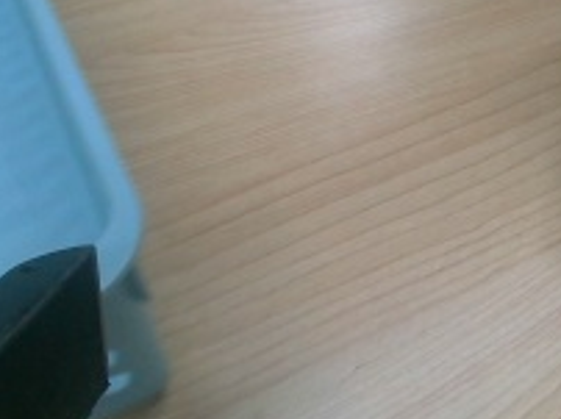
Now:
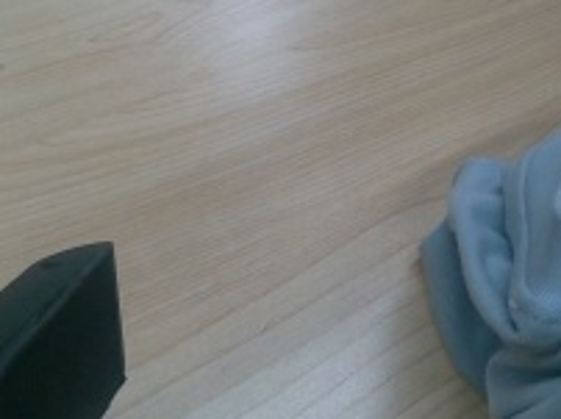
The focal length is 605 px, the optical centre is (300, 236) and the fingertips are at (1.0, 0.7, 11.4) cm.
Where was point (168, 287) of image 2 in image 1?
[395, 92]
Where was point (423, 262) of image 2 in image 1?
out of view
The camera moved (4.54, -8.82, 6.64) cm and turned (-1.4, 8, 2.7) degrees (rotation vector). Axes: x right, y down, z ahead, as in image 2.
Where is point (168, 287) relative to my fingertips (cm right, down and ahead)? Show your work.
Match in image 1: (395, 92)
Lens distortion: small
Corrected for the turn = (395, 92) rotated by (1.4, -8, -2.7) degrees = (303, 76)
Parallax in y = 76 - 287 = -211 px
Pixels from centre = 76 - 236 = -160 px
Depth = (focal length · move down - pixels from centre · move ahead) / parallax = (605 · (-8.82) - (-160) · 6.64) / (-211) = (-5336.1 - (-1062.4)) / (-211) = -4273.7 / (-211) = 20.3 cm
Right of the camera = (x - centre x) · depth / focal length = (168 - 300) · 20.3 / 605 = -4.4 cm
Down from the camera = (y - centre y) · depth / focal length = (287 - 236) · 20.3 / 605 = 1.7 cm
Offset = (right, down, depth) - fingertips = (-4.4, 1.7, 20.3) - (1.0, 0.7, 11.4) = (-5.4, 1.0, 8.9) cm
If I closed now, would that point be between the fingertips? no
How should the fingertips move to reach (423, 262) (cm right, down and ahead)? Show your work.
Match in image 1: out of view, so can't triangulate
Depth by eye ≈ 20.9 cm
Right of the camera = (x - centre x) · depth / focal length = (423 - 300) · 20.9 / 605 = 4.2 cm
Down from the camera = (y - centre y) · depth / focal length = (262 - 236) · 20.9 / 605 = 0.9 cm
Offset = (right, down, depth) - fingertips = (4.2, 0.9, 20.9) - (1.0, 0.7, 11.4) = (3.2, 0.2, 9.5) cm
If I closed now, would that point be between the fingertips? no
